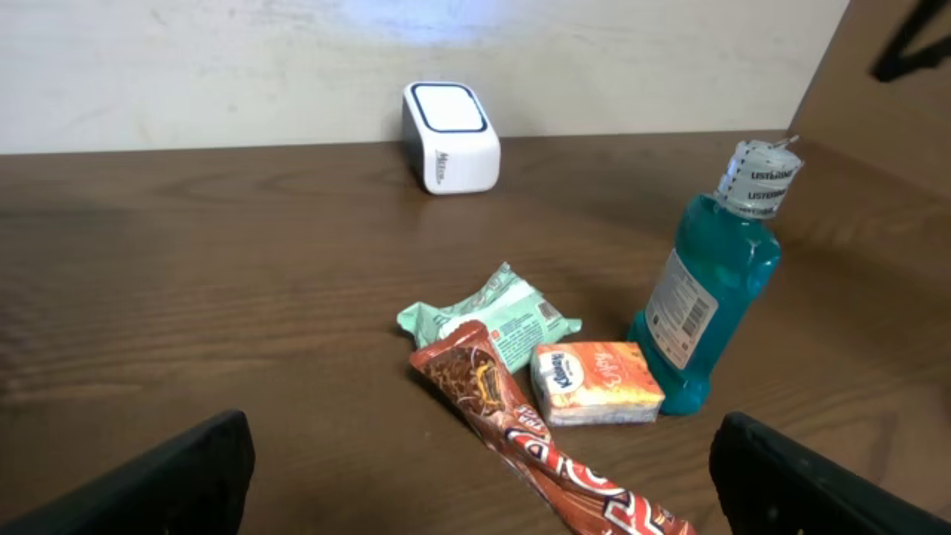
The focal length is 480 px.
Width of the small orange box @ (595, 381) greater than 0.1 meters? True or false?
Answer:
false
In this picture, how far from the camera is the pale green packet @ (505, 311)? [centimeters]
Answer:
approximately 33.0 centimeters
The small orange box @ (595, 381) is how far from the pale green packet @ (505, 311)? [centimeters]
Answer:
approximately 7.4 centimeters
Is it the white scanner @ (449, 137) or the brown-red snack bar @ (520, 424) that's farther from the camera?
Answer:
the white scanner
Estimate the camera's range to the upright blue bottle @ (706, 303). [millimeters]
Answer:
approximately 278 millimeters
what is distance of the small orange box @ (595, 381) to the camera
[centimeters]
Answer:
approximately 29.8 centimeters
